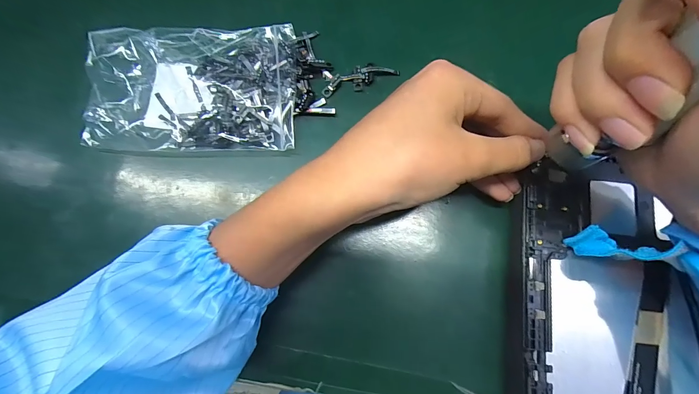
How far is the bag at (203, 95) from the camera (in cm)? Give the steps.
Edge pixels: (90, 83), (298, 83)
Actual span ~ 13.9 cm
Span in pixels = 298 - 90 = 208 px
Focal length ~ 320 px
Depth = focal length * actual span / span in pixels = 320 * 13.9 / 208 = 21.4 cm
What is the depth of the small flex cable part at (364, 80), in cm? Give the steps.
Edge pixels: (323, 97), (394, 69)
Actual span ~ 5.5 cm
Span in pixels = sqrt((394 - 323)**2 + (97 - 69)**2) = 76 px
Depth = focal length * actual span / span in pixels = 320 * 5.5 / 76 = 23.2 cm
